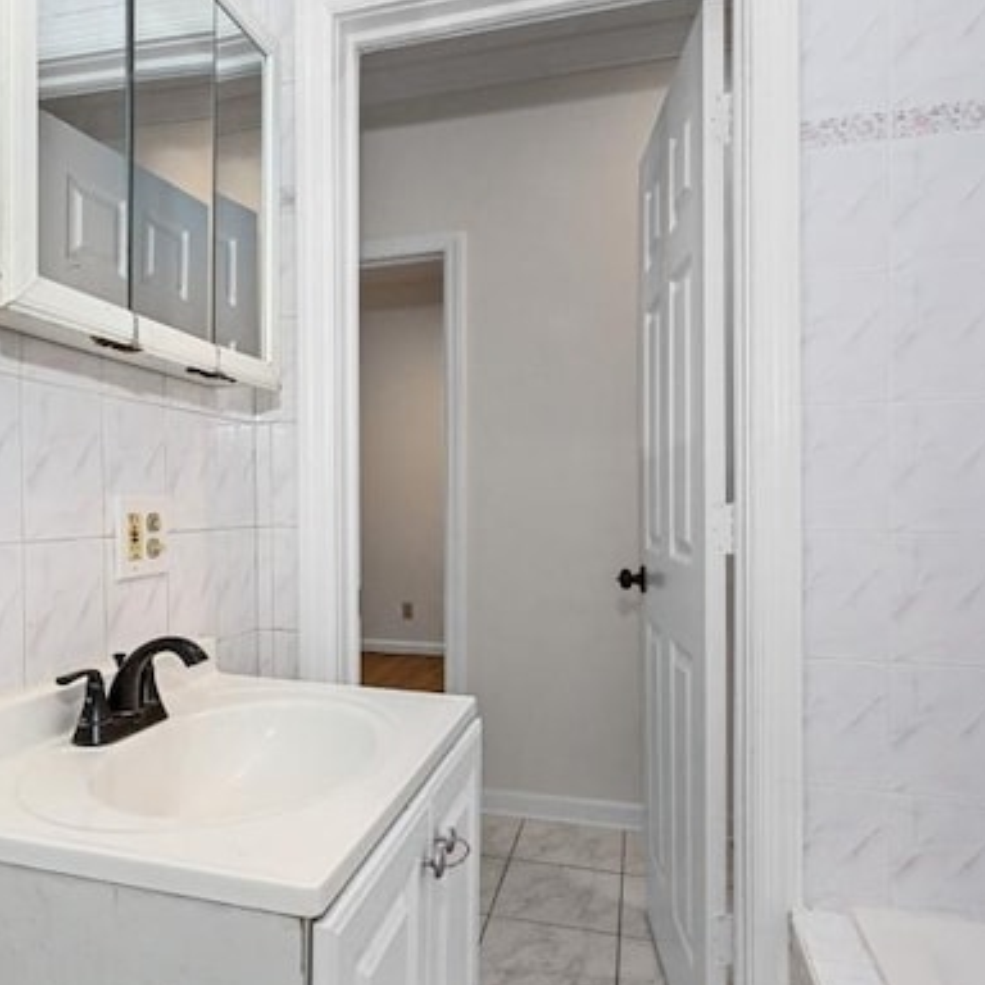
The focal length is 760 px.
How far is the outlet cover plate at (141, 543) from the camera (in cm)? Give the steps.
Edge pixels: (140, 497), (140, 577)
Physical size ~ 12.7 cm
Size in pixels = 577 - 497 = 80 px
Distance from the camera = focal length * physical size / size in pixels = 760 * 12.7 / 80 = 120.7 cm
